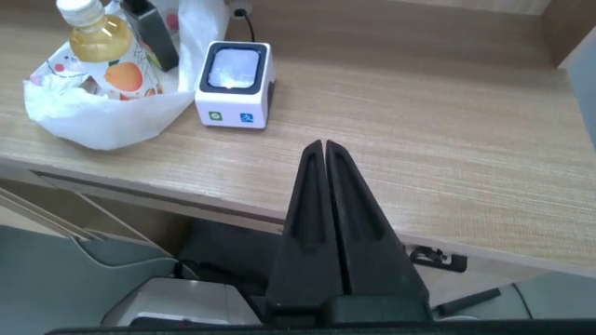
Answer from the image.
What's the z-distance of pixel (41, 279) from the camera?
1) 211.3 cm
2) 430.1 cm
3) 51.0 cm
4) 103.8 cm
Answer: 4
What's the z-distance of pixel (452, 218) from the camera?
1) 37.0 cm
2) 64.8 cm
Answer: 1
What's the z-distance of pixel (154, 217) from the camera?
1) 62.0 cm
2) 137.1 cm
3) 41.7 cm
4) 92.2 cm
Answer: 4
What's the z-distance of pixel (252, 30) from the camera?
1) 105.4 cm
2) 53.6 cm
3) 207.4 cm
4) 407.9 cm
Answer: 2
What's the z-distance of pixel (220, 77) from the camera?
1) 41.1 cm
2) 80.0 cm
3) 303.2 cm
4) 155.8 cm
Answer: 1
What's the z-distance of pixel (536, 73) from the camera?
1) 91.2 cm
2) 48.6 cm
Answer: 2
